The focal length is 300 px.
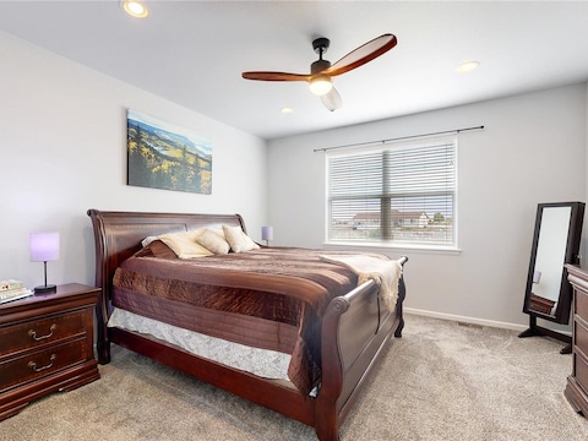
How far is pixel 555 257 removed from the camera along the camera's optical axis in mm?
3191

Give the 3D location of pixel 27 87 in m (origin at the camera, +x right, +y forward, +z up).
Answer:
(-2.18, 2.27, 1.08)

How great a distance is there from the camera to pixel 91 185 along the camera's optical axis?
8.92 feet

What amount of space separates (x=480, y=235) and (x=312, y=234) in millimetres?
2219

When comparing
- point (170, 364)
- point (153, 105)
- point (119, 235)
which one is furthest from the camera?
point (153, 105)

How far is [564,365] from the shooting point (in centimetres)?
268

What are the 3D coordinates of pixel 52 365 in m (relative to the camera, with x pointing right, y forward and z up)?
(-1.70, 1.96, -1.01)

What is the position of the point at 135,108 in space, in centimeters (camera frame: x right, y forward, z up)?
(-172, 309, 121)

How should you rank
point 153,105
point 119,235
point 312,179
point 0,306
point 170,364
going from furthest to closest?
point 312,179, point 153,105, point 119,235, point 170,364, point 0,306

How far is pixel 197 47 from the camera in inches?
94.3

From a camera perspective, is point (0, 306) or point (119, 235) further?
point (119, 235)

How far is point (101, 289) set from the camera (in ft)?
7.69

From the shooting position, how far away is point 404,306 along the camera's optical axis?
4149mm

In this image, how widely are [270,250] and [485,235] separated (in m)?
2.57

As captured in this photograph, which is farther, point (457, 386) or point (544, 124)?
point (544, 124)

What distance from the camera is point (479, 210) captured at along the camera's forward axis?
147 inches

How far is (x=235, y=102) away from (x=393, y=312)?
2.91 m

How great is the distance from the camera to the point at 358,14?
2083 mm

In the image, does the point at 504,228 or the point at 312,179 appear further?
the point at 312,179

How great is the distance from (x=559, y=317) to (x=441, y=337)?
1057 millimetres

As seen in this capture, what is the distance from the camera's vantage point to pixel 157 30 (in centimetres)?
216

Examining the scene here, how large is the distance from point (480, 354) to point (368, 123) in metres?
3.09

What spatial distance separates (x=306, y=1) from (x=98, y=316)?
9.57ft
